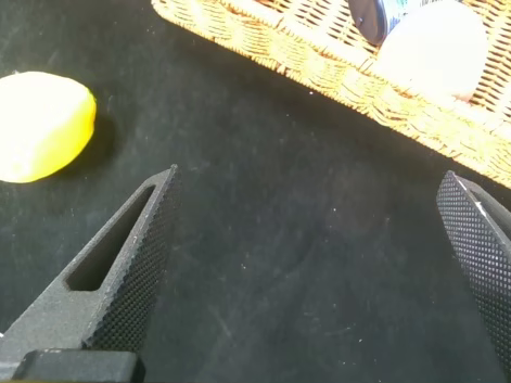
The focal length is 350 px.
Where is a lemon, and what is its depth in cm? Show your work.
Pixel: (24, 118)
Opposite edges: (16, 181), (31, 72)
Size in the image = sqrt((31 - 16)**2 + (181 - 72)**2) = 110 px
Actual size ~ 7.6 cm
Depth = focal length * actual size / size in the image = 350 * 7.6 / 110 = 24.2 cm
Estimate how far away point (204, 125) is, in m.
0.268
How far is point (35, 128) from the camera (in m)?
0.224
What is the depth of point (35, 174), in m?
0.233
